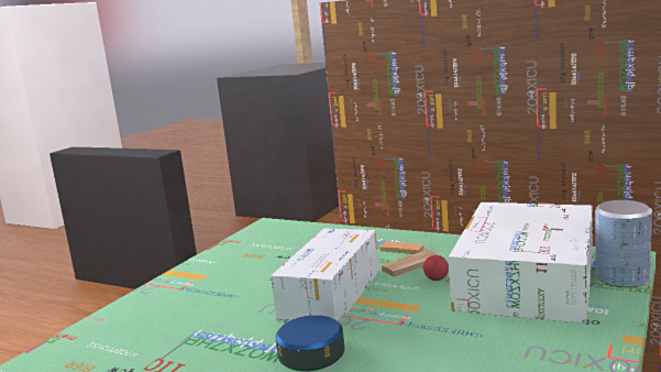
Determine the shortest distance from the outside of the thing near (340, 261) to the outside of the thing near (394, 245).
8.0 cm
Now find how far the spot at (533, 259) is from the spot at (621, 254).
15.4 cm
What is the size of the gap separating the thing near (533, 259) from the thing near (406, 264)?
5.6 cm
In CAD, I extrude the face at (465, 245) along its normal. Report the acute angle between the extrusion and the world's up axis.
0°
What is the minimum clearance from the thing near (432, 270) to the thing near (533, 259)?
2.6 cm
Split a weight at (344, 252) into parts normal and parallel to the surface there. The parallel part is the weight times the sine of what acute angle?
0°
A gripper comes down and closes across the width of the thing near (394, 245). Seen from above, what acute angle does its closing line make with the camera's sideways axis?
61°
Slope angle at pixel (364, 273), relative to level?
90°
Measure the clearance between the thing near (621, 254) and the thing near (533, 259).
0.7 cm
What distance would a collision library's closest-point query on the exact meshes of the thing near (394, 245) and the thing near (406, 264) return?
1.3 cm
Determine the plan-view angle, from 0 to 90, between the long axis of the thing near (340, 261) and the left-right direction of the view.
68°
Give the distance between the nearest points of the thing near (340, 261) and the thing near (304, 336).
2.9 cm
